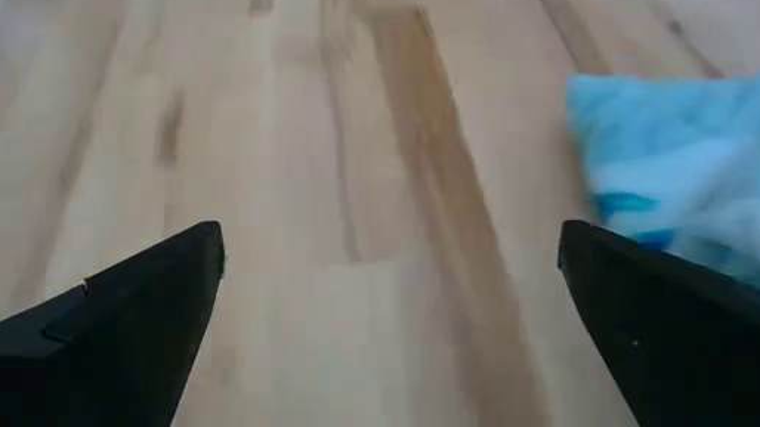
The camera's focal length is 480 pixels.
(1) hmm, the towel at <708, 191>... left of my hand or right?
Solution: Right, that's it.
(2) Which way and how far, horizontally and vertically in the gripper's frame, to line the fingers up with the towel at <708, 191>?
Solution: Move 13.7 cm to the right and 2.5 cm down.
